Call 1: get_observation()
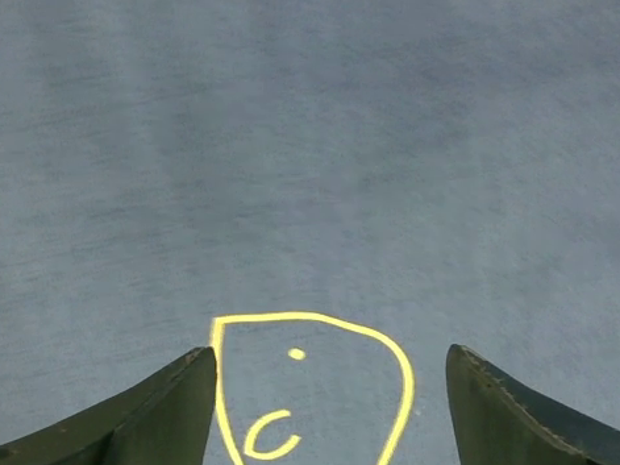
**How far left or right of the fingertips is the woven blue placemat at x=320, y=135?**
Left: 0.5 cm

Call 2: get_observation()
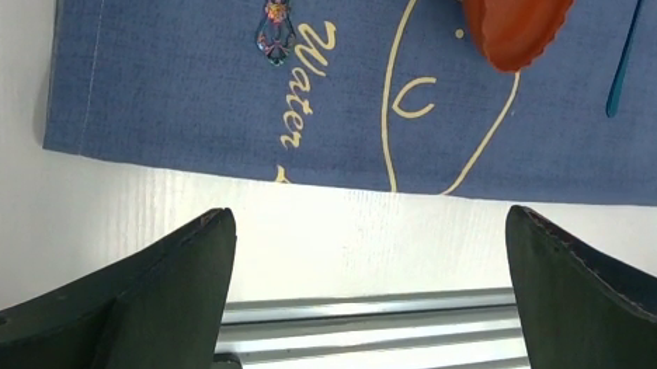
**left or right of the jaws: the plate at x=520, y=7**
Right

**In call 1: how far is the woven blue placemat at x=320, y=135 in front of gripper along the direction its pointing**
13.8 cm

